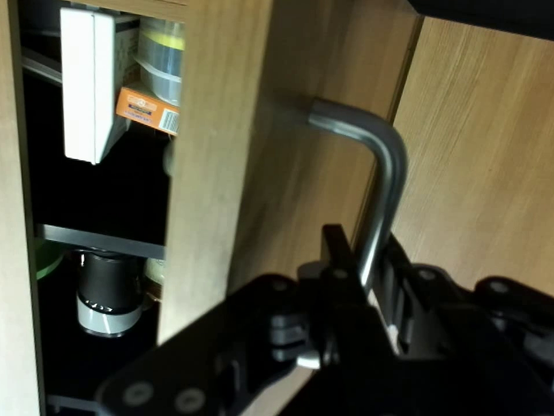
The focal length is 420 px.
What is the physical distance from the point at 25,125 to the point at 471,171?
57.3 cm

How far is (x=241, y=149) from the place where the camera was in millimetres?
103

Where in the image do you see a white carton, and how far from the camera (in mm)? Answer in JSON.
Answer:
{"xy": [80, 86], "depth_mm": 553}

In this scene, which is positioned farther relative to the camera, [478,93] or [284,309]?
[478,93]

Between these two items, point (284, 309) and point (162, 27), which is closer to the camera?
point (284, 309)

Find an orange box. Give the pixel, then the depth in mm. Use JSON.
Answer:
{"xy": [146, 108], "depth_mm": 583}

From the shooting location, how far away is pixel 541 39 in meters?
0.470

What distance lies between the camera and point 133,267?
0.689m

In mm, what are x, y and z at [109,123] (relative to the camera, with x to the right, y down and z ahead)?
(-227, -114, 577)

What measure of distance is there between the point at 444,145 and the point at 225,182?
47.4 centimetres

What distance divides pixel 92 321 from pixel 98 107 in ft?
1.147

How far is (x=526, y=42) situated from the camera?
472mm

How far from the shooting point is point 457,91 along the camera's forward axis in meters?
0.495

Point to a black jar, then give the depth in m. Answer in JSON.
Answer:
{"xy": [109, 282], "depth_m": 0.676}

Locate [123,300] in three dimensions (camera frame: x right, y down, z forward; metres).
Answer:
(-0.250, 0.151, 0.693)

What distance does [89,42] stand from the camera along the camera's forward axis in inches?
20.94

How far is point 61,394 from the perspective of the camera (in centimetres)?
74.3

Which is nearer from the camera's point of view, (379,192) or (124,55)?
(379,192)

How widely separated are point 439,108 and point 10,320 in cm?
68.9

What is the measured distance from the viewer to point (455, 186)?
0.543 metres
